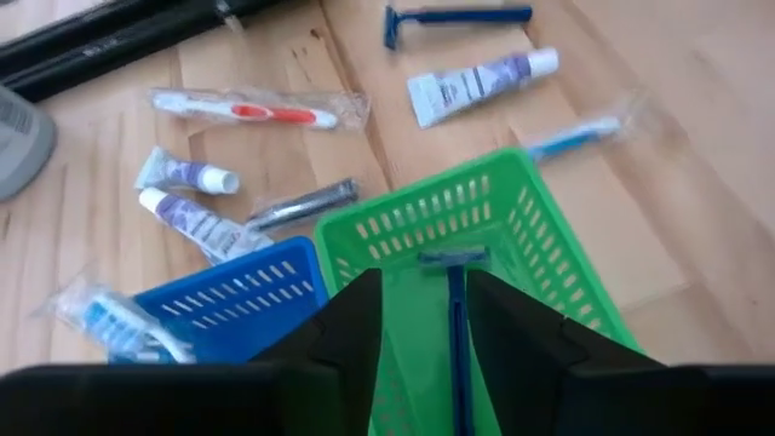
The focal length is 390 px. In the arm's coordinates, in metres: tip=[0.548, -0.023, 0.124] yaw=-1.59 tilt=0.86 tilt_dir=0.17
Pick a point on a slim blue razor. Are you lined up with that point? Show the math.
Slim blue razor: pixel (455, 315)
Going straight down, the gripper lands at: (457, 357)
Error right in the picture ≈ 0.001 m
Error up in the picture ≈ 0.022 m
Picture right, in the arm's axes = (cos(yaw), sin(yaw)) = (cos(-1.59), sin(-1.59)) = (-0.019, -1.000)
Picture up, in the arm's axes = (-sin(yaw), cos(yaw)) = (1.000, -0.019)
Move = error right × picture right + error up × picture up = 0.001 × (-0.019, -1.000) + 0.022 × (1.000, -0.019) = (0.022, -0.001) m
Target = tip + move = (0.548, -0.023) + (0.022, -0.001) = (0.570, -0.024) m
Length of the move = √(0.022² + (-0.001)²) = 0.022 m
Lined up (within 0.02 m)? 0.022 ≥ 0.02, so no
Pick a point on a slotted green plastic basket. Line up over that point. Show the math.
Slotted green plastic basket: pixel (541, 242)
Going straight down, the gripper lands at: (457, 357)
Error right in the picture ≈ 0.047 m
Error up in the picture ≈ 0.047 m
Picture right, in the arm's axes = (cos(yaw), sin(yaw)) = (cos(-1.59), sin(-1.59)) = (-0.019, -1.000)
Picture up, in the arm's axes = (-sin(yaw), cos(yaw)) = (1.000, -0.019)
Move = error right × picture right + error up × picture up = 0.047 × (-0.019, -1.000) + 0.047 × (1.000, -0.019) = (0.046, -0.048) m
Target = tip + move = (0.548, -0.023) + (0.046, -0.048) = (0.594, -0.071) m
Length of the move = √(0.046² + (-0.048)²) = 0.066 m
Lined up to begin with (within 0.02 m)? 0.066 ≥ 0.02, so no
